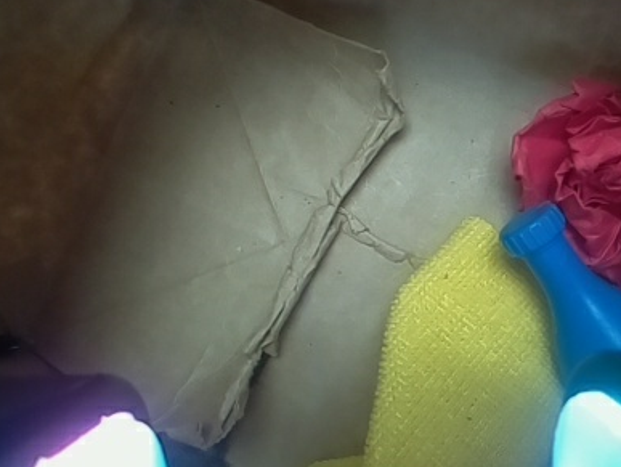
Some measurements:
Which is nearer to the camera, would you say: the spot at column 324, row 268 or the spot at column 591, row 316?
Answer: spot at column 591, row 316
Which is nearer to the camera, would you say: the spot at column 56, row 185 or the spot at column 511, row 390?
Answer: spot at column 511, row 390
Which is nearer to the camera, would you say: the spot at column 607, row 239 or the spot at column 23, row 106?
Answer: spot at column 607, row 239
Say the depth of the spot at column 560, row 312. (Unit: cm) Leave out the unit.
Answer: 14.3
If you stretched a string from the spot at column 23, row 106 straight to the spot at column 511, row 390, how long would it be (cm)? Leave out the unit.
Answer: 17.9
